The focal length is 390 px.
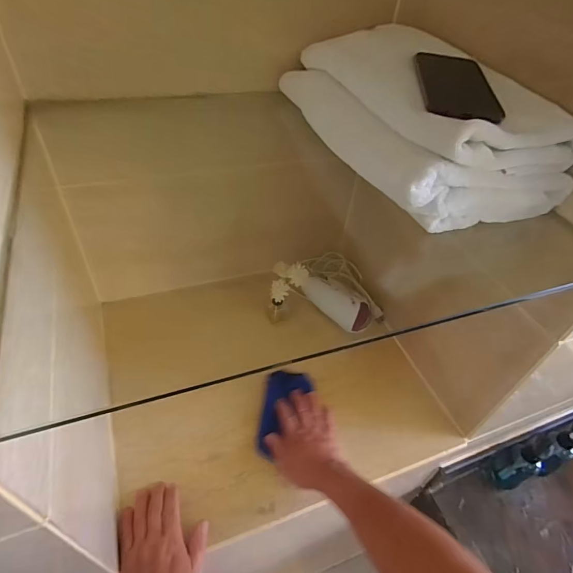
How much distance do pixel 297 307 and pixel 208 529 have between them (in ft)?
1.508

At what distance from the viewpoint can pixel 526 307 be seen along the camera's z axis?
0.538 metres

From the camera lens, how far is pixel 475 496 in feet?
2.725

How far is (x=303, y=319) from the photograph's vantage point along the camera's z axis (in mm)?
858

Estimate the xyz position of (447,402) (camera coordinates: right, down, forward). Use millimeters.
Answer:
(305, 220, 729)

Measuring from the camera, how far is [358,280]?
3.081 feet

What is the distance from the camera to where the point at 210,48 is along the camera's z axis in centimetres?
58.9

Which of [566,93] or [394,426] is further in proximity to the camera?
[394,426]

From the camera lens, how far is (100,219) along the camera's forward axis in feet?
2.380

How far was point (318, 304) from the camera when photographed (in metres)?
0.874

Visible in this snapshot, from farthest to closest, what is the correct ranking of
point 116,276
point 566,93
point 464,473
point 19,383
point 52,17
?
1. point 464,473
2. point 116,276
3. point 52,17
4. point 566,93
5. point 19,383

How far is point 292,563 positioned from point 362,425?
0.823m

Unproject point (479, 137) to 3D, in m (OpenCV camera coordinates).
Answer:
(0.183, -0.141, 0.374)

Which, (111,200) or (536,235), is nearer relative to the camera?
(536,235)

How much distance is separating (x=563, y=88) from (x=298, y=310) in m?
0.576

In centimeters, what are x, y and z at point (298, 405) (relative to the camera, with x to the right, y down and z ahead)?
(2.2, 21.3, 68.5)

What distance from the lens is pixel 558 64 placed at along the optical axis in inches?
18.20

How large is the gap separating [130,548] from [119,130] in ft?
2.178

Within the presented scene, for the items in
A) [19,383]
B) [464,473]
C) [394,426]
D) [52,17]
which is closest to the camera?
[19,383]

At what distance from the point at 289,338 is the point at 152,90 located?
0.528 meters

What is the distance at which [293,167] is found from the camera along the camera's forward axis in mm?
795

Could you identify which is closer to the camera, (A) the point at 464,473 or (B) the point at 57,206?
(B) the point at 57,206

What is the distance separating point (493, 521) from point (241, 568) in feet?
2.578
